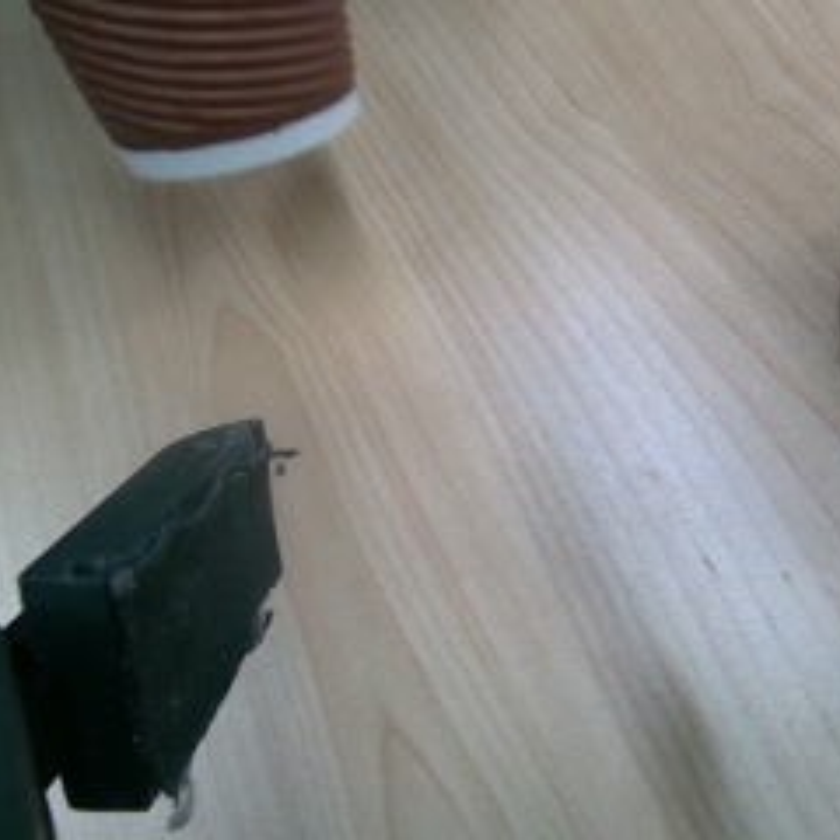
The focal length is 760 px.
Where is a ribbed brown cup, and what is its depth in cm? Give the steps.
Location: (197, 71)
Opposite edges: (71, 75), (351, 75)
Apparent span = 351 - 71 = 280 px
Physical span: about 6.0 cm
Distance = focal length * physical span / apparent span = 760 * 6.0 / 280 = 16.3 cm
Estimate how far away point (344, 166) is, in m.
0.243
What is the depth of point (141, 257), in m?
0.233
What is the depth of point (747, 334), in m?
0.202
